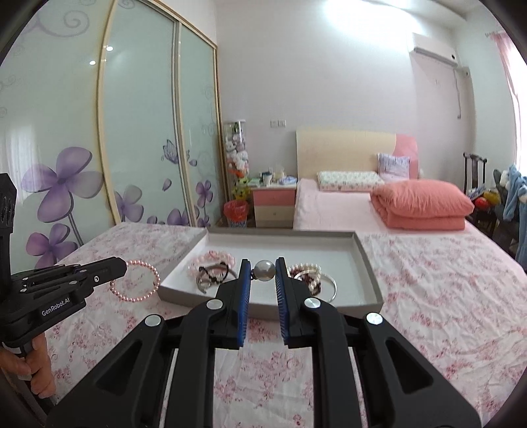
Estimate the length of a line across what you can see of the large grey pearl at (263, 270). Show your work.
Physical size ≈ 1.3 cm
Edges: (263, 259), (263, 281)
Size in the image = 281 - 259 = 22 px
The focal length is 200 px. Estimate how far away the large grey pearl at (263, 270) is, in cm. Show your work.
Depth = focal length * physical size / size in the image = 200 * 1.3 / 22 = 11.8 cm
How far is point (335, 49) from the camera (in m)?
1.650
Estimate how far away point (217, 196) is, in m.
2.258
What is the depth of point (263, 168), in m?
2.327
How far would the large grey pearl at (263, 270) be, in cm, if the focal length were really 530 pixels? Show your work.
Depth = focal length * physical size / size in the image = 530 * 1.3 / 22 = 31.3 cm
